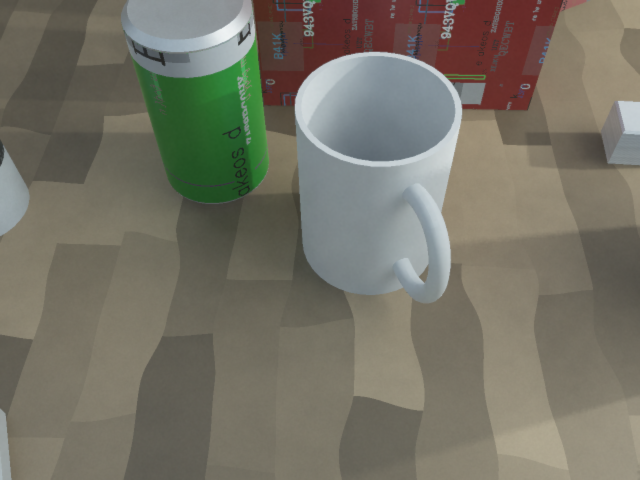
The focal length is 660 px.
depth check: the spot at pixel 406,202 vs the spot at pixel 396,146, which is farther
Between the spot at pixel 406,202 and the spot at pixel 396,146, the object deeper in the scene is the spot at pixel 396,146.
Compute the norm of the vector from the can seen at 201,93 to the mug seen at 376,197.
The distance from the can seen at 201,93 to the mug seen at 376,197 is 10.7 centimeters.
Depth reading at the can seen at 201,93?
The distance between the lens and the can seen at 201,93 is 33.4 centimeters.
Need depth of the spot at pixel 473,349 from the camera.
In camera coordinates, the spot at pixel 473,349 has a depth of 34.9 centimeters.
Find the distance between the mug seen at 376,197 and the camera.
Measured from the camera, the mug seen at 376,197 is 30.1 centimeters away.
